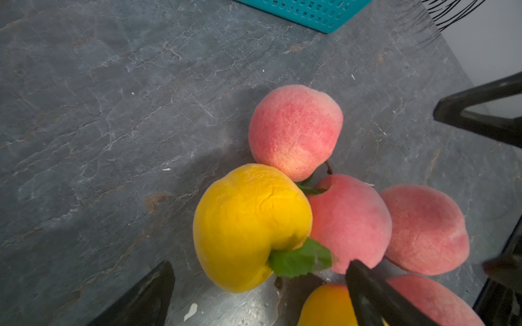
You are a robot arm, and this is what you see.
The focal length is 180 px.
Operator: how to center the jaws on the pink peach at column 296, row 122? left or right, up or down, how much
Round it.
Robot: 3 centimetres right, 6 centimetres up
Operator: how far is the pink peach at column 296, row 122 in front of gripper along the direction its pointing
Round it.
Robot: 6 centimetres
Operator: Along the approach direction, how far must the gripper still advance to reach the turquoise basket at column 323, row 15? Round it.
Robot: 24 centimetres
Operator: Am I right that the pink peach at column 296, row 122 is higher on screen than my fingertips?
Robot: yes
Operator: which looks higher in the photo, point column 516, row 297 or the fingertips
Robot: the fingertips
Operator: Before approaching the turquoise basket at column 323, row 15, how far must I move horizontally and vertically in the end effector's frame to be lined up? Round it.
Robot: 8 centimetres right, 14 centimetres up
